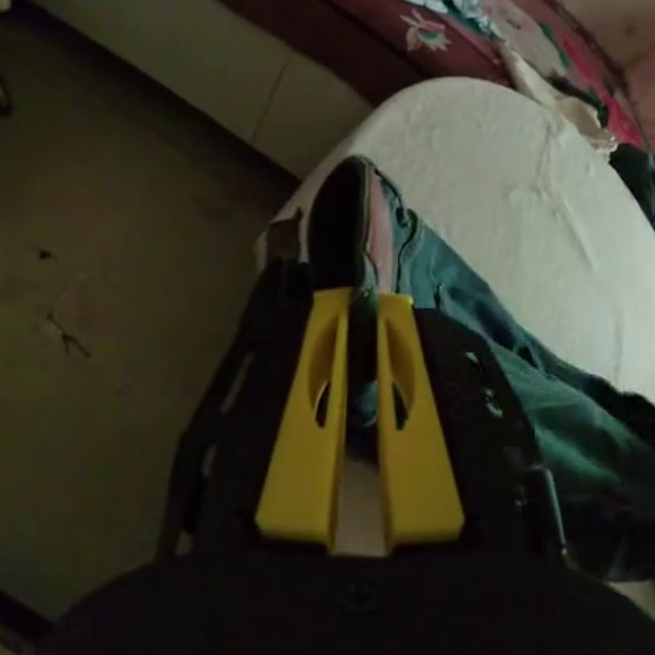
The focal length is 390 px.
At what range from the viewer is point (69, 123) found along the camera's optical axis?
1165 mm

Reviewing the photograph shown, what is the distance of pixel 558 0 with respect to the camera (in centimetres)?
187.6

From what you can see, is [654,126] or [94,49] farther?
[654,126]

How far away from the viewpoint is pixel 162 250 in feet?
4.091

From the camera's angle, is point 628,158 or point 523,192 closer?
point 523,192

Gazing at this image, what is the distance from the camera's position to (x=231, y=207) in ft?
4.535

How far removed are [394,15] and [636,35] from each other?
279.8cm

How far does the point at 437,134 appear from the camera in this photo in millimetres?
546

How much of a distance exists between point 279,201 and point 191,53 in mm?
645

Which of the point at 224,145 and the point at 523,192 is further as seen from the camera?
the point at 224,145

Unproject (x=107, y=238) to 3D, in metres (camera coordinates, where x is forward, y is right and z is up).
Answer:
(1.176, -0.748, 0.287)

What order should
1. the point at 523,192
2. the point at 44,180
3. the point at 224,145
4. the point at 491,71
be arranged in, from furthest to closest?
the point at 224,145
the point at 44,180
the point at 491,71
the point at 523,192

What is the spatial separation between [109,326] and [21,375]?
32.6cm

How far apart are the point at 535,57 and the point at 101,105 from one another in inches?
67.24

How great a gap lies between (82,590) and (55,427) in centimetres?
48.8

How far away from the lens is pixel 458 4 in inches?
35.05

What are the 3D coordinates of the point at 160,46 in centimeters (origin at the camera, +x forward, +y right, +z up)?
(97.0, -55.0, 87.0)

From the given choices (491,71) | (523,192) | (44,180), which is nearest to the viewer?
(523,192)

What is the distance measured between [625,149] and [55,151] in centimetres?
209.2

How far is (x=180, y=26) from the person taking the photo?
877mm

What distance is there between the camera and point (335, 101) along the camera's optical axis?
36.19 inches

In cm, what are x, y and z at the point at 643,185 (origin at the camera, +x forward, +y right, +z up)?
(96.1, 104.5, 45.9)

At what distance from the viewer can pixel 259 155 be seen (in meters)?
1.467
